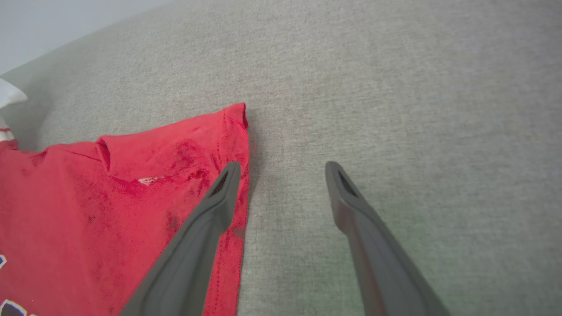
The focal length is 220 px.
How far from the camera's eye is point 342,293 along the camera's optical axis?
0.106m

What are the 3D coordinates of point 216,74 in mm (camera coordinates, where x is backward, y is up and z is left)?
(-180, 68, 54)

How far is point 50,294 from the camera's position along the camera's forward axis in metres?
0.138

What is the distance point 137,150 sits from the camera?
14.6 centimetres

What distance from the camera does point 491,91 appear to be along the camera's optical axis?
0.395 ft

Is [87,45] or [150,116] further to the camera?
[87,45]

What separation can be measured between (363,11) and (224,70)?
0.122 meters

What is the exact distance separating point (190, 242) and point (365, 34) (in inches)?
6.85

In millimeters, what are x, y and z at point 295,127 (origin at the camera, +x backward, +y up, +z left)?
(-142, 19, -10)

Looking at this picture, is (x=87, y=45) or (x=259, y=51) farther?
(x=87, y=45)

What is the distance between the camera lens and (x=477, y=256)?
97 millimetres

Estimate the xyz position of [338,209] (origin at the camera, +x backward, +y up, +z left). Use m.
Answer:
(-0.085, -0.021, -0.023)

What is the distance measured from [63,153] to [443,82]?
0.292m

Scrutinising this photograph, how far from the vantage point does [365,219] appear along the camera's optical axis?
0.072 m

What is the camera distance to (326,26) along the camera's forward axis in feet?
0.559

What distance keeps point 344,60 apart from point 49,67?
0.425m

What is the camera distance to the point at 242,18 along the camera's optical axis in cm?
20.6

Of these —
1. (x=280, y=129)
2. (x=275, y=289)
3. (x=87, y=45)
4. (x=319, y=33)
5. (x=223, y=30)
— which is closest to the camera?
(x=275, y=289)

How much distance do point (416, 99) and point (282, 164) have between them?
3.61 inches

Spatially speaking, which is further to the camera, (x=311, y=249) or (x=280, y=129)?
(x=280, y=129)

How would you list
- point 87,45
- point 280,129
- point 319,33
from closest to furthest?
point 280,129 → point 319,33 → point 87,45

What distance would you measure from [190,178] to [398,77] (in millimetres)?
151

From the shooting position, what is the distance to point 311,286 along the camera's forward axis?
10.9 centimetres
